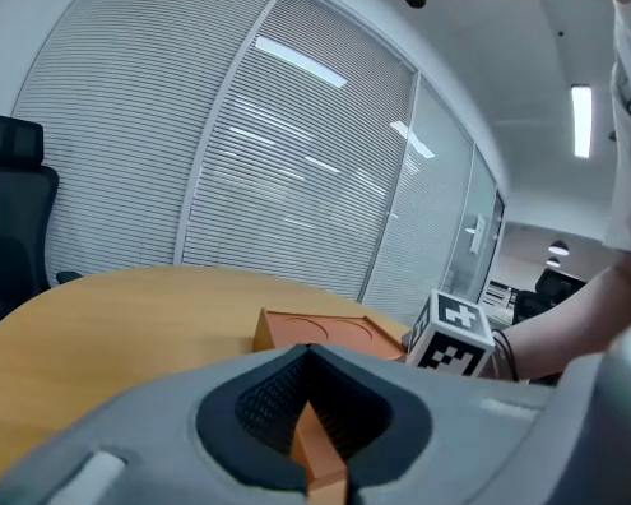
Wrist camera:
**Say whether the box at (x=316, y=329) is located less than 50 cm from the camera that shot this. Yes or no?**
yes

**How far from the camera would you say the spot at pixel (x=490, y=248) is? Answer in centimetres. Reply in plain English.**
Approximately 268.5 cm.

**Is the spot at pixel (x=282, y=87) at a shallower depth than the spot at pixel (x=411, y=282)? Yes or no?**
yes

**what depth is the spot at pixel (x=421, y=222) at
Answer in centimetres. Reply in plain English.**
141.0 cm or so.

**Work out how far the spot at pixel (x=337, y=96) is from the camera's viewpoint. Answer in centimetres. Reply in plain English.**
About 85.9 cm.

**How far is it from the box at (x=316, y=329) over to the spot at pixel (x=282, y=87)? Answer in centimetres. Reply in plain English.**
About 101.2 cm.

